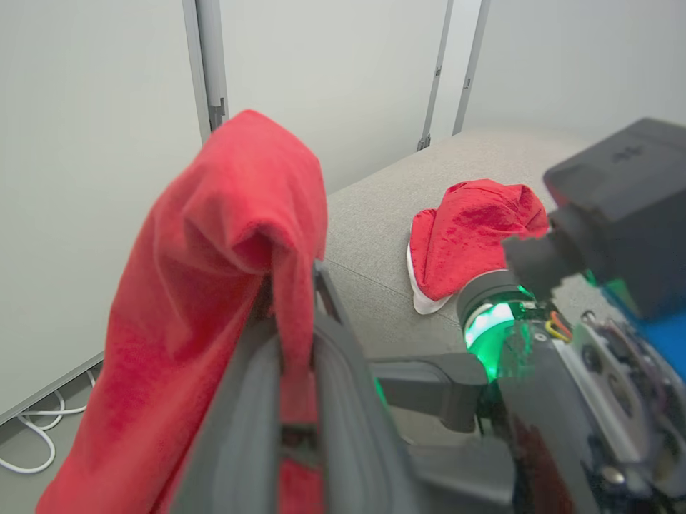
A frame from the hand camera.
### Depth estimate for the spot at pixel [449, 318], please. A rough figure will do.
Around 17 in

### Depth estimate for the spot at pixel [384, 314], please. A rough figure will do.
Around 18 in

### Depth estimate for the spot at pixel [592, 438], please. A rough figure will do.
Around 4 in

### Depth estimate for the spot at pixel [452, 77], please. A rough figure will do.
Around 55 in

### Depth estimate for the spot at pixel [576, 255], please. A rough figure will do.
Around 3 in

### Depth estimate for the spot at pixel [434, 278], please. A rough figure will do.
Around 16 in

